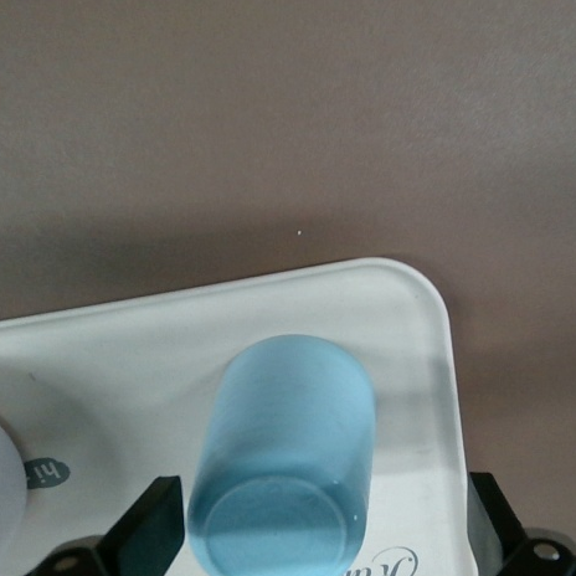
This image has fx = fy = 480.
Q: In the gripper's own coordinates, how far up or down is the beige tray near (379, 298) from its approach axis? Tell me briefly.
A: Move the gripper 5.9 centimeters up.
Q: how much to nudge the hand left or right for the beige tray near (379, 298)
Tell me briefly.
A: Probably 2.0 centimeters to the right.
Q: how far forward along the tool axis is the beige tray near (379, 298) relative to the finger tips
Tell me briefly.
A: Approx. 5.9 centimeters.
